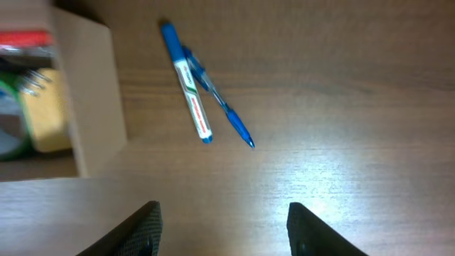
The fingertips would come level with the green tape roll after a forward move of 18.0 cm.
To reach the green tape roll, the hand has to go left.
